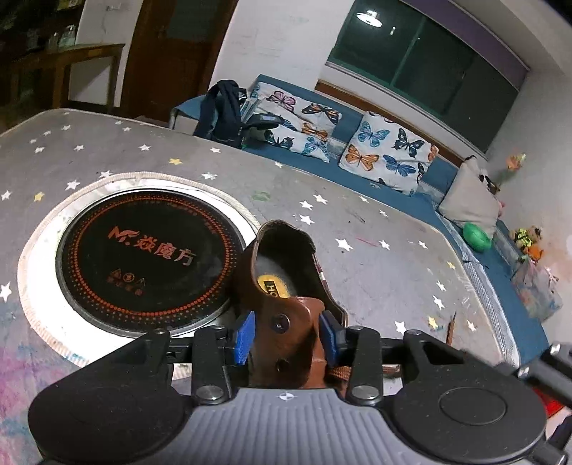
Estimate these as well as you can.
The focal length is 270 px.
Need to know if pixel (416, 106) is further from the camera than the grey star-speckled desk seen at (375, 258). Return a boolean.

True

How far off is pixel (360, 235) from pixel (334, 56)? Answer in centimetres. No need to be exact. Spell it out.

Two hundred forty-three centimetres.

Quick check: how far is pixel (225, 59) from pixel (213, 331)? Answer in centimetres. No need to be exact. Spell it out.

Two hundred seventeen centimetres.

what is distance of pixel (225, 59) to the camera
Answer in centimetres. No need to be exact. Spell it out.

One hundred sixty centimetres.

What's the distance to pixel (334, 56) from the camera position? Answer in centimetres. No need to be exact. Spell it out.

Two hundred one centimetres.

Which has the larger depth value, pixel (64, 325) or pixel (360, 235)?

Pixel (360, 235).

